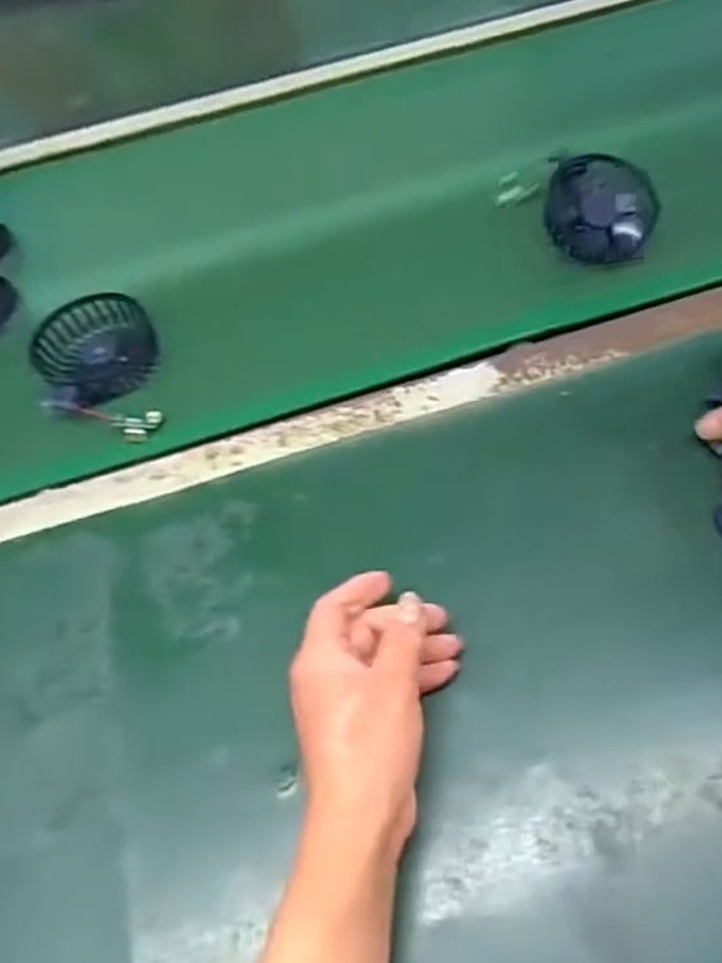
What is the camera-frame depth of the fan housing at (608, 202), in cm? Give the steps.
Opposite edges: (543, 208), (659, 208)
Actual span across the line of sight ≈ 9.5 cm
Span in pixels = 659 − 543 = 116 px
Focal length ≈ 760 px
Distance = focal length × actual span ÷ span in pixels = 760 × 9.5 ÷ 116 = 62.2 cm
